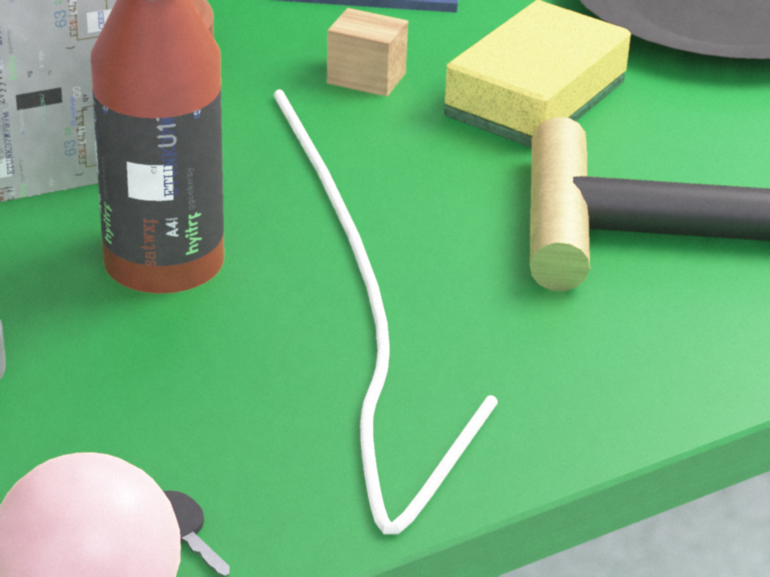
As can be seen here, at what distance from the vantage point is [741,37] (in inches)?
41.83

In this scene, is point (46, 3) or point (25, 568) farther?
point (46, 3)

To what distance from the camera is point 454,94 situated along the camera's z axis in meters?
0.978

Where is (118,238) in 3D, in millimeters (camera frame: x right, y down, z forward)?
(-118, -22, 844)

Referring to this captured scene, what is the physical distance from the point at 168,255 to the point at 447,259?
0.131 m

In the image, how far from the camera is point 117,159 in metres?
0.819

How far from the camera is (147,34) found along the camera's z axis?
789 millimetres

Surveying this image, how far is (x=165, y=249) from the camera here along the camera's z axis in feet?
2.759

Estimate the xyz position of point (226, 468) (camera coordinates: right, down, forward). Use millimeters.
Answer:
(-63, 72, 760)

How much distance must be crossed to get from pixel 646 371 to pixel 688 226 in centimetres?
10.1

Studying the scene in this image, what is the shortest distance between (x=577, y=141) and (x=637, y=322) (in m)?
0.118

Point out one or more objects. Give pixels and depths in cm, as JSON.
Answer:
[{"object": "sponge", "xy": [536, 71], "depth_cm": 96.7}]

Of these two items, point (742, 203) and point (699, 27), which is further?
point (699, 27)

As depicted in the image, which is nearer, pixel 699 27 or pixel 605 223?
pixel 605 223

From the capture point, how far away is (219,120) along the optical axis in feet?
2.717

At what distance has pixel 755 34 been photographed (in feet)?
3.495

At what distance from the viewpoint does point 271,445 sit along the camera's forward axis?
2.535ft

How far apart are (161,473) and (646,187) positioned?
0.278 meters
